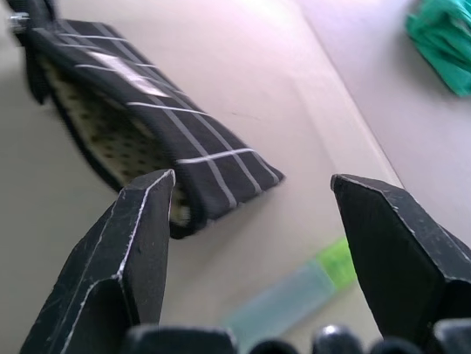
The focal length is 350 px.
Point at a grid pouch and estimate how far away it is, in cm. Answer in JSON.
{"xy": [84, 73], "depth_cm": 18.6}
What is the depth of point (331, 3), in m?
0.410
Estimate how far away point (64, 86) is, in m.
0.207
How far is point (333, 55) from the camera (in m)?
0.358
